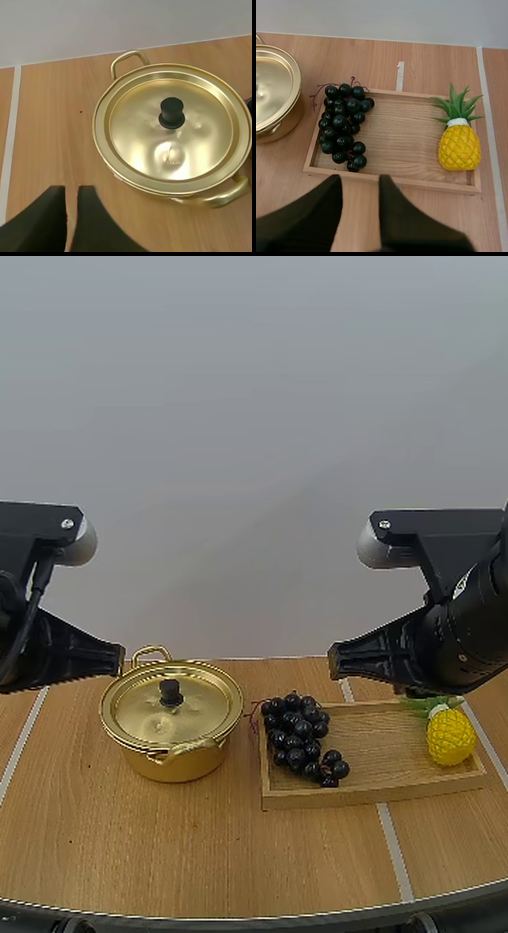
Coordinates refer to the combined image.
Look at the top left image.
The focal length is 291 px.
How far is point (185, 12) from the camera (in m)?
0.440
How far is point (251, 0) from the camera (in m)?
0.430
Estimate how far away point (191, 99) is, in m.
0.332
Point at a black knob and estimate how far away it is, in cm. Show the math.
Position in the image: (172, 113)
Edge pixels: (171, 97), (171, 129)
Span in the image = 129 − 97 = 32 px
Physical span ≈ 3.4 cm
Depth = focal length × physical span ÷ span in the image = 291 × 3.4 ÷ 32 = 30.9 cm
